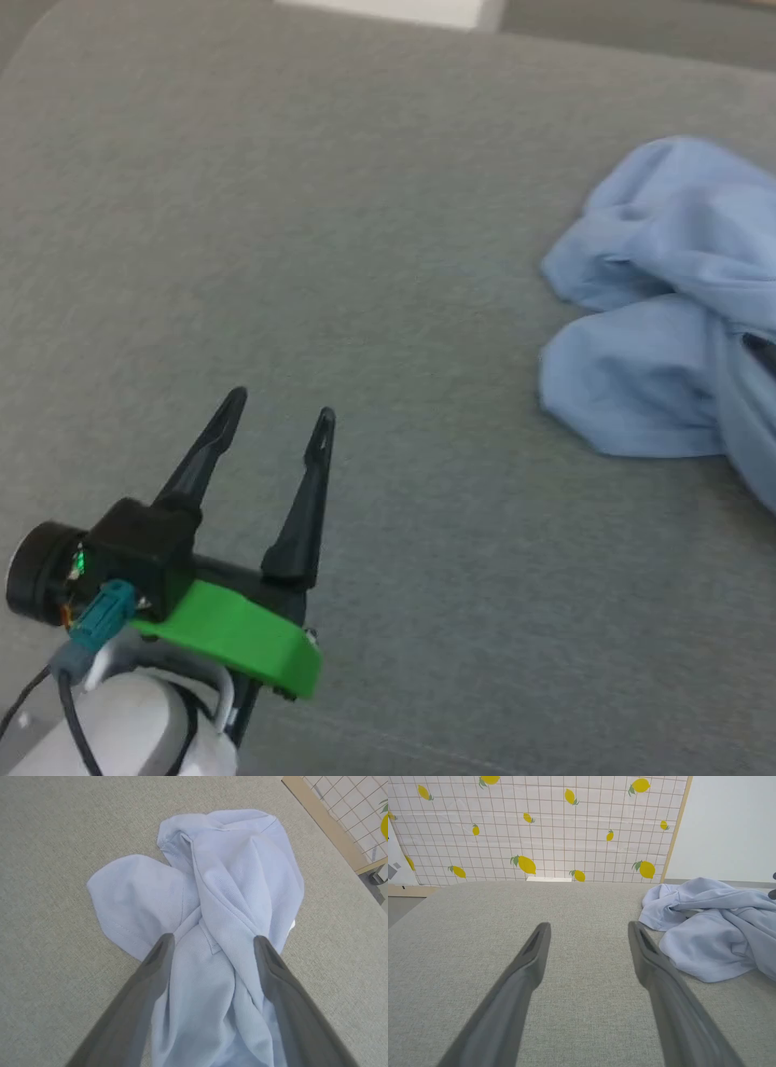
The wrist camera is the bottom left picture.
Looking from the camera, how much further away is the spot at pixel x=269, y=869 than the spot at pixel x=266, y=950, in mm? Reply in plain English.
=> It's 77 millimetres deeper.
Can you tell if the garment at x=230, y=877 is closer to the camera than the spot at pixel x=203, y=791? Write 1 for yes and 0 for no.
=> 1
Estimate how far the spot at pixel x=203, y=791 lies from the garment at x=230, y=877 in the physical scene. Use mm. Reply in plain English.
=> I get 166 millimetres.
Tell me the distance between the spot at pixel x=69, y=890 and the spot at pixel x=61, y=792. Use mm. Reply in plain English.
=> I get 111 millimetres.
